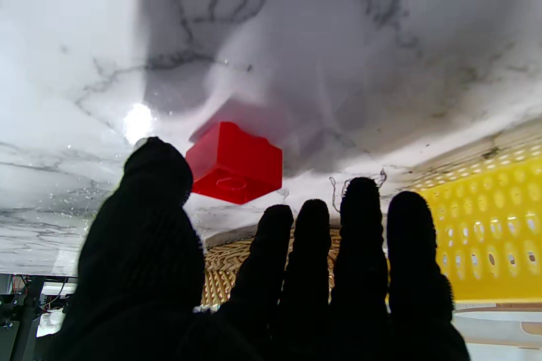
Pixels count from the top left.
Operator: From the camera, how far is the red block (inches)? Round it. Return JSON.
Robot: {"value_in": 4}
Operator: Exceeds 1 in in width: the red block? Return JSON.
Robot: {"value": true}
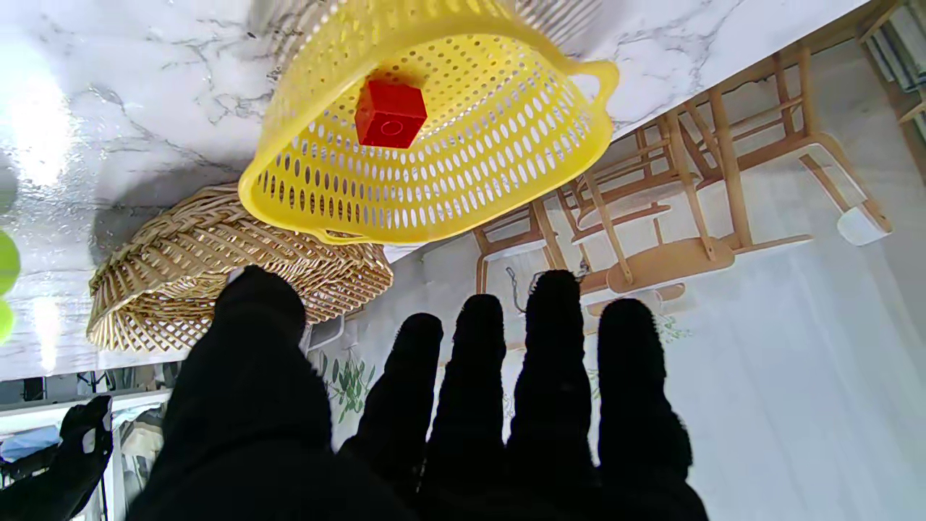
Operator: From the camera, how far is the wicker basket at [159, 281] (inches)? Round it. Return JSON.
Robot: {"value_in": 10}
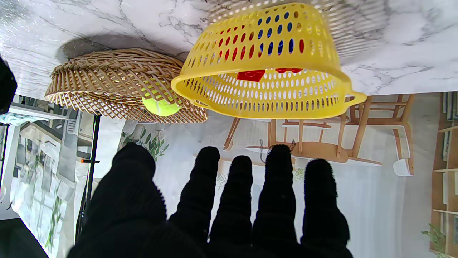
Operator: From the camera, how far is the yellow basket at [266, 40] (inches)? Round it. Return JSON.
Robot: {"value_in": 5}
